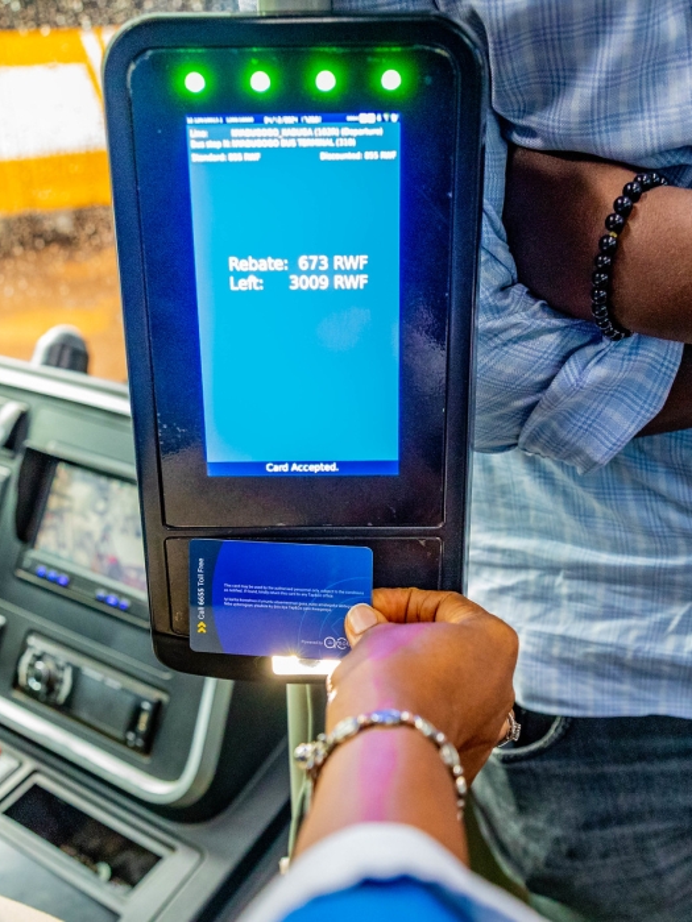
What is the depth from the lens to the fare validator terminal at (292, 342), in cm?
54.0
